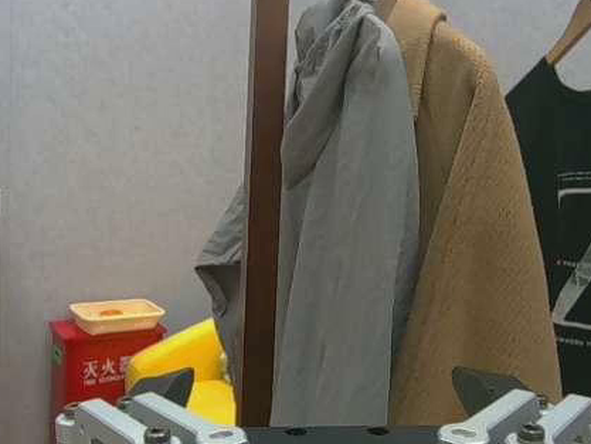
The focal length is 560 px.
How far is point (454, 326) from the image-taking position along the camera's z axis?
443 millimetres

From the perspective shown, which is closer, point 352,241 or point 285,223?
point 352,241

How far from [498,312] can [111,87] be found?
1.88 m

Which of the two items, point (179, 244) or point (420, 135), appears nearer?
point (420, 135)

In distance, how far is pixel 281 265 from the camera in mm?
630

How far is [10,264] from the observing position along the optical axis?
187.0 cm

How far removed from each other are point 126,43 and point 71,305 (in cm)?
96.2

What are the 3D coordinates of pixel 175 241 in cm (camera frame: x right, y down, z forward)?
(-47.6, 8.0, 221.6)

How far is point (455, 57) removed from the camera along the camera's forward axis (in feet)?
1.60

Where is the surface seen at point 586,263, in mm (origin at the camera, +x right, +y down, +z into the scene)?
(382, 54, 730)

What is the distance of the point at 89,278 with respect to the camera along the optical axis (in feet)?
6.66

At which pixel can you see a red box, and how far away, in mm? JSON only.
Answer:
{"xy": [97, 363], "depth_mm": 1852}

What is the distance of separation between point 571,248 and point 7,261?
1.74 m

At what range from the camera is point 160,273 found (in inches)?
86.11

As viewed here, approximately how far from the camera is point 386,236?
1.358 ft

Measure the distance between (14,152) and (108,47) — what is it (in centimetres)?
49.9

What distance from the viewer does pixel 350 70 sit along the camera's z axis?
521 millimetres

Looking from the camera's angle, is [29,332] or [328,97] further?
[29,332]
